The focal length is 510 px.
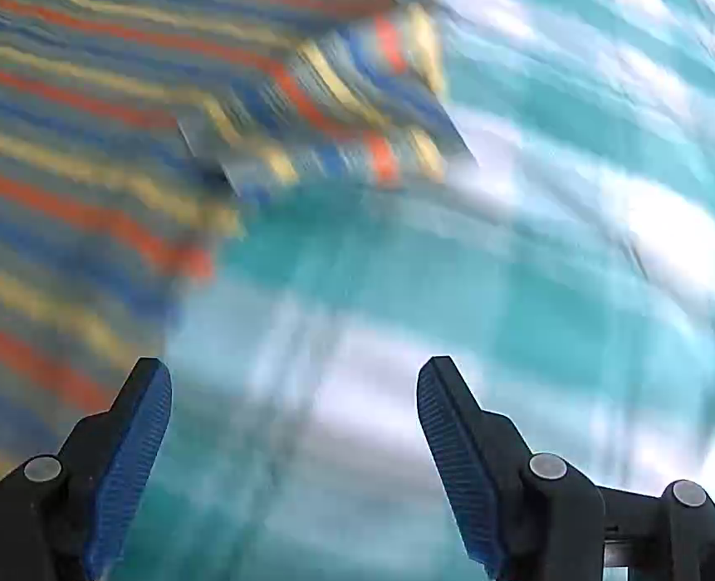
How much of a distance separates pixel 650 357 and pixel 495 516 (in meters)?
0.269

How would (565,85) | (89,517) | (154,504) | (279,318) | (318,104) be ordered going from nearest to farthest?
(89,517), (154,504), (279,318), (318,104), (565,85)

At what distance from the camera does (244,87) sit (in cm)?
32.5

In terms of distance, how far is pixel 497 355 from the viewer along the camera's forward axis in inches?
10.65

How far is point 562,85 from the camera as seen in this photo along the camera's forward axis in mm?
379

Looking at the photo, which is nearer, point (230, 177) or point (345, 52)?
point (230, 177)

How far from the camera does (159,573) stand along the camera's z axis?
0.188m

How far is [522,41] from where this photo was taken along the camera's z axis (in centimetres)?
39.7

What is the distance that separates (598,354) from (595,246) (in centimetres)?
7.5

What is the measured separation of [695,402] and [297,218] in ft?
0.944

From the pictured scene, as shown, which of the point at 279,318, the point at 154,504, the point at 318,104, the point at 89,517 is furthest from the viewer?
the point at 318,104

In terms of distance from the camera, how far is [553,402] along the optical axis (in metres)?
0.265

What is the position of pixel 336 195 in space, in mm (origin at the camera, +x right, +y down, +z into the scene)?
(-12, -55, 295)

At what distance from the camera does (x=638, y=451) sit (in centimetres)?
26.2

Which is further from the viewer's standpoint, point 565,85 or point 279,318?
point 565,85

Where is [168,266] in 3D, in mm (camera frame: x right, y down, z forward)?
(-99, -11, 256)

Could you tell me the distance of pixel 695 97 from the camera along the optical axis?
1.378 feet

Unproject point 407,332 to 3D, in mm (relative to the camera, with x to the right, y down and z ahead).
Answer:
(26, 22, 266)

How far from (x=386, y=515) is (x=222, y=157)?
221 mm

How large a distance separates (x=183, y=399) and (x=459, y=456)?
0.169 meters

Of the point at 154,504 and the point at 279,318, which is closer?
the point at 154,504

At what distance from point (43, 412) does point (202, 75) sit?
24.7 cm

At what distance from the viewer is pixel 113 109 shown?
299mm
